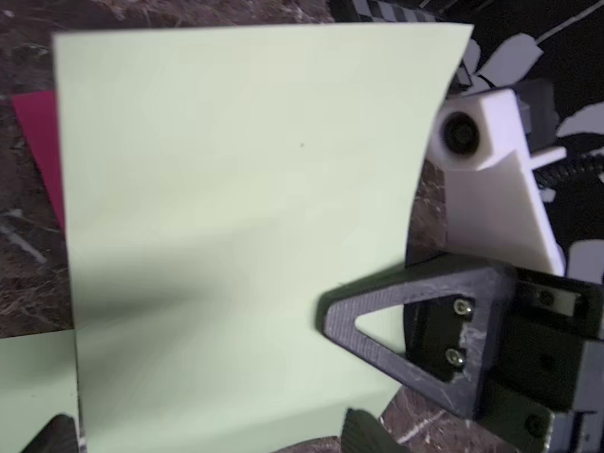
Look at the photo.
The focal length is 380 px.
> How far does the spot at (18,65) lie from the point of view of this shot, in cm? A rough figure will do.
Somewhere near 27 cm.
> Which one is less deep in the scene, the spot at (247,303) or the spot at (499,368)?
The spot at (247,303) is closer.
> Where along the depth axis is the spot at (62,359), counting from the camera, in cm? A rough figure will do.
Its depth is about 24 cm.
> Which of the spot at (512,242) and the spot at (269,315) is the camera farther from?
Probably the spot at (512,242).
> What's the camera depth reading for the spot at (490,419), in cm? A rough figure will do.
About 18 cm.
